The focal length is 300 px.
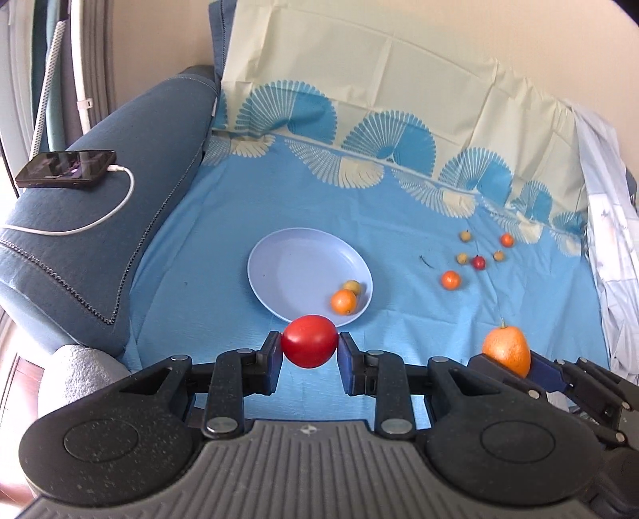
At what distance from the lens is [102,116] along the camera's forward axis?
28.25 inches

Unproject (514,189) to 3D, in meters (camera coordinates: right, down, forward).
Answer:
(0.635, -0.246, 0.752)

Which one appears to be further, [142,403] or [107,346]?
[107,346]

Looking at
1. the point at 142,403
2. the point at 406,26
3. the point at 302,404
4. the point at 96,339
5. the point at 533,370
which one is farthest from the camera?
the point at 406,26

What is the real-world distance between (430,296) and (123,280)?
0.488 m

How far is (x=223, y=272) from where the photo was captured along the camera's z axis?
0.436m

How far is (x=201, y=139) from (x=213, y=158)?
5.2cm

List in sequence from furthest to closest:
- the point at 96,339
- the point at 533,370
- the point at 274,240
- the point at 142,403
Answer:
the point at 274,240 → the point at 96,339 → the point at 533,370 → the point at 142,403

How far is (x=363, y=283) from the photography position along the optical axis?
0.465 m

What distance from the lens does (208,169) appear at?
1.893 ft

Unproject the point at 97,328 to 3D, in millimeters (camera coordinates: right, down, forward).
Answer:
(-239, 68, 265)

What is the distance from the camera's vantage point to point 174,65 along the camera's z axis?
28.11 inches

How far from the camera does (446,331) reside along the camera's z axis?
45.1cm

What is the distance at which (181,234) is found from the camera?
0.459 meters

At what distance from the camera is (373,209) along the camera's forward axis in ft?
2.044

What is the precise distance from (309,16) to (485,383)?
0.765m

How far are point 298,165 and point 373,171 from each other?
0.200 metres

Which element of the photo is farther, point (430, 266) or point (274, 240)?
point (430, 266)

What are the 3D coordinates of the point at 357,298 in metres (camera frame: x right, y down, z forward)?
(0.069, 0.047, 0.445)

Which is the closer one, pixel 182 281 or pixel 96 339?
pixel 96 339

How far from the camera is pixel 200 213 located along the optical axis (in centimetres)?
50.0

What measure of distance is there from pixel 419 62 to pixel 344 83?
0.674ft

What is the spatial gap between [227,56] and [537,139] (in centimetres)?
92.1
